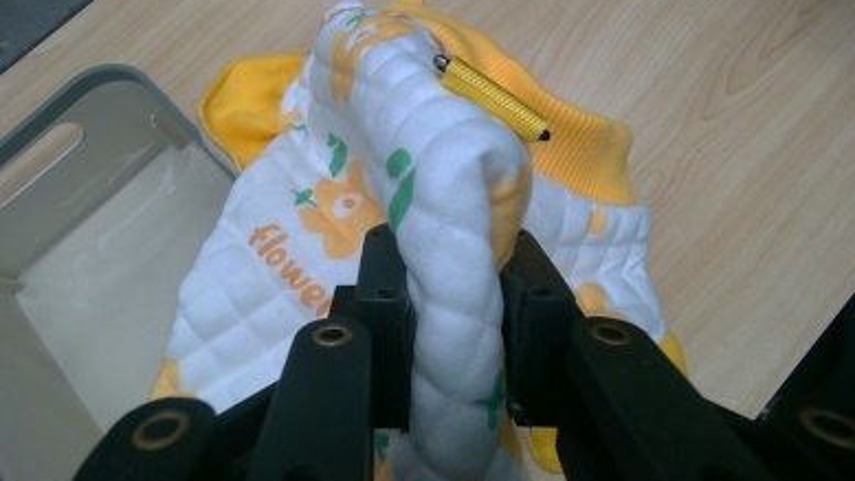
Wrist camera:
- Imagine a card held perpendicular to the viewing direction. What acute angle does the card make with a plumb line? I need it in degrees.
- 74°
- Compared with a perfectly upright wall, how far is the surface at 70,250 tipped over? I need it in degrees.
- 85°
